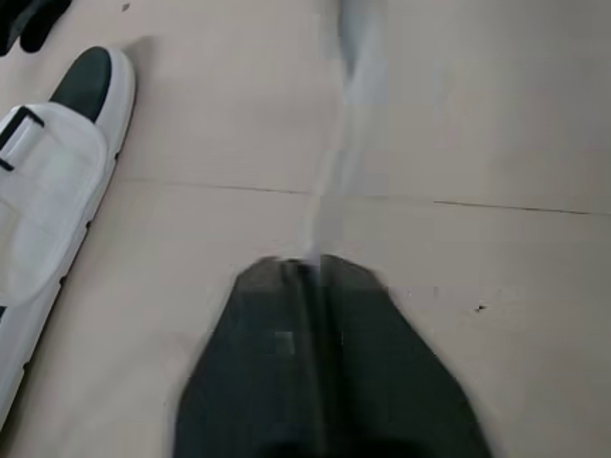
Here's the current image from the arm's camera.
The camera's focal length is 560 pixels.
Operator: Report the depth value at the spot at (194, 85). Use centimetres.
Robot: approximately 26.7 centimetres
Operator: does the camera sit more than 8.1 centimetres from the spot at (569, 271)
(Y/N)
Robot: Y
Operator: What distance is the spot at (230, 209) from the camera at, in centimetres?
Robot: approximately 21.7 centimetres
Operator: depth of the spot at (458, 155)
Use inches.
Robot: approximately 6.0 inches
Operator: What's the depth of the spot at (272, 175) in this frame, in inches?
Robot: approximately 8.0 inches
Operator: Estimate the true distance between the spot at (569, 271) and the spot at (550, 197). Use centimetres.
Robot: approximately 1.8 centimetres
